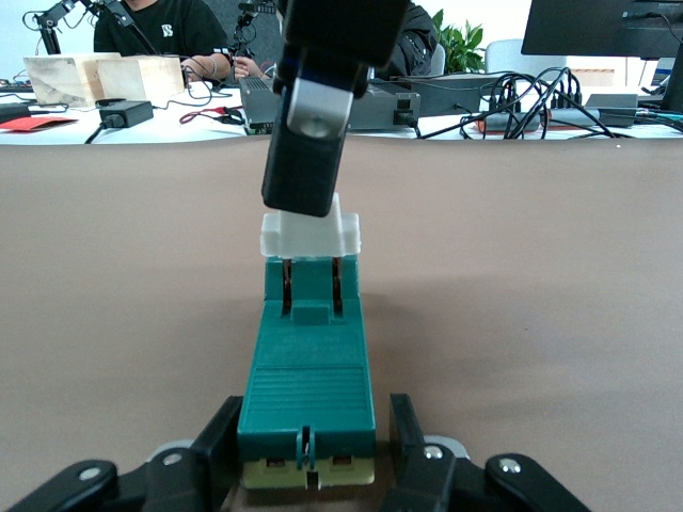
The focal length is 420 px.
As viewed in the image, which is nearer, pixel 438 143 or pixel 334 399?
pixel 334 399

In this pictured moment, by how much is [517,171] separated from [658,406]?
332mm

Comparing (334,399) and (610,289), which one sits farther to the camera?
(610,289)

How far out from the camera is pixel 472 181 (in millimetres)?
418

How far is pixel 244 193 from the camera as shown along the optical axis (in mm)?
390

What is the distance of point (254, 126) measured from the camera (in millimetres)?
624

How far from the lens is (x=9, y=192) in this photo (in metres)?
0.396

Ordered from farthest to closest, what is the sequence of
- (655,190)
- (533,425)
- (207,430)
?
1. (655,190)
2. (533,425)
3. (207,430)

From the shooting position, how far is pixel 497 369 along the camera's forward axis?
0.185 m

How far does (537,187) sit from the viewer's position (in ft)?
1.327

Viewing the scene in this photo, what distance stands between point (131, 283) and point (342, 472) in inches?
7.23

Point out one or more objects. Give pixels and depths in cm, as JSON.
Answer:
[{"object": "load switch", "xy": [307, 368], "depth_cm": 14.3}]

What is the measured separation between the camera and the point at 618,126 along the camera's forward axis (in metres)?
0.701

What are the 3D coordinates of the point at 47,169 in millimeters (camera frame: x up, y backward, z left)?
(104, -465, 337)

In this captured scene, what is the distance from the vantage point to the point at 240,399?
15.6 centimetres

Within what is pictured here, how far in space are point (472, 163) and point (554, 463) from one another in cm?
38.8

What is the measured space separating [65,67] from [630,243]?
1.033 m

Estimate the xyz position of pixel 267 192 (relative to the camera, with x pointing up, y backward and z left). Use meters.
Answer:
(0.025, -0.153, 0.029)
